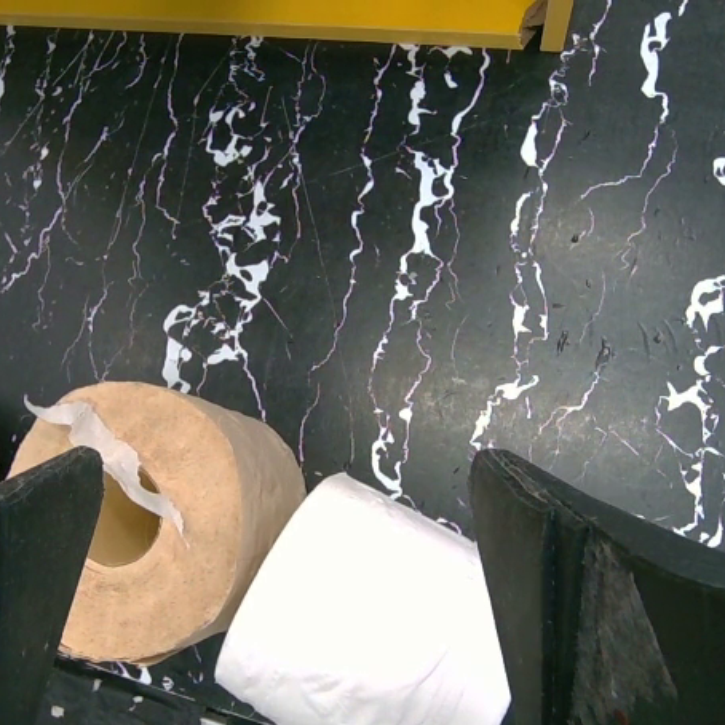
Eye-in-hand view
If you rotated this photo by 180 degrees, would the white roll at <366, 639> be the higher of the two, compared with the table tan roll at <184, 505>? Answer: yes
Would packing the table tan roll at <184, 505> away shrink the tally of items left of the gripper in the camera's view? Answer: yes
Seen by the camera, which item is not farther left, the white roll at <366, 639> or the table tan roll at <184, 505>? Answer: the white roll
